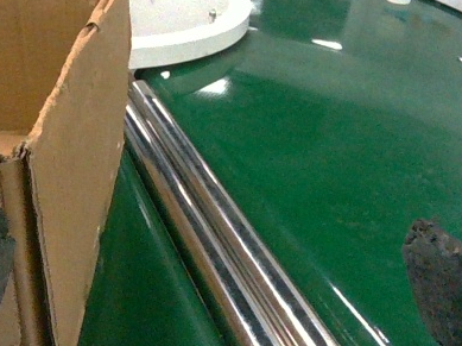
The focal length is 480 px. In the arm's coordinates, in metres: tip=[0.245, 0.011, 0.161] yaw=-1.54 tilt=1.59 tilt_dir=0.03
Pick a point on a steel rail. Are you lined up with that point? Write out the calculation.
Steel rail: pixel (227, 227)
Where the gripper would land if it went straight down: below the image
Offset right in the image ~ 0.056 m
Offset up in the image ~ 0.250 m
Image right, in the arm's axes = (cos(yaw), sin(yaw)) = (cos(-1.54), sin(-1.54)) = (0.031, -1.000)
Image up, in the arm's axes = (-sin(yaw), cos(yaw)) = (1.000, 0.031)
Move = offset right * image right + offset up * image up = 0.056 * (0.031, -1.000) + 0.250 * (1.000, 0.031) = (0.252, -0.048) m
Target = tip + move = (0.245, 0.011) + (0.252, -0.048) = (0.497, -0.037) m
Length of the move = sqrt(0.252**2 + (-0.048)**2) = 0.257 m
Lined up (within 0.02 m)? 0.257 >= 0.02, so no
